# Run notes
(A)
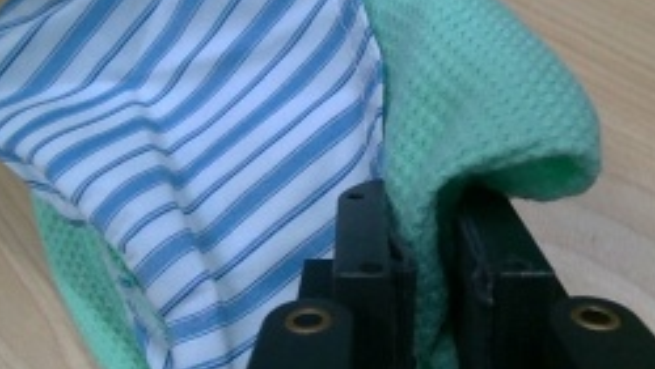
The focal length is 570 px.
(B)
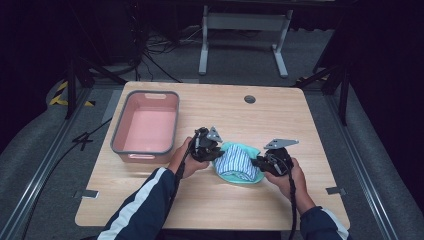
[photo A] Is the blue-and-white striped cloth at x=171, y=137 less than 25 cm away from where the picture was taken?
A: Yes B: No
A

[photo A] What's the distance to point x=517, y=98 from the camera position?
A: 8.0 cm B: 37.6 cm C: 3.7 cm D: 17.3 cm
A

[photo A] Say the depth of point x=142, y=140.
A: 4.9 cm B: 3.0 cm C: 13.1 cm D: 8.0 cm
C

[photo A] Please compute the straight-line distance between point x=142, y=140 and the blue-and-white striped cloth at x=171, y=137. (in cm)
0.7 cm

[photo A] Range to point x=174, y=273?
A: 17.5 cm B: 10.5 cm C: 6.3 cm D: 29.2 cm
B

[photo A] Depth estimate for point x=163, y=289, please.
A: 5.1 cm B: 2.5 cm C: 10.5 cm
C

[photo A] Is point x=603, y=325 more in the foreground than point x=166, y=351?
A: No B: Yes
B

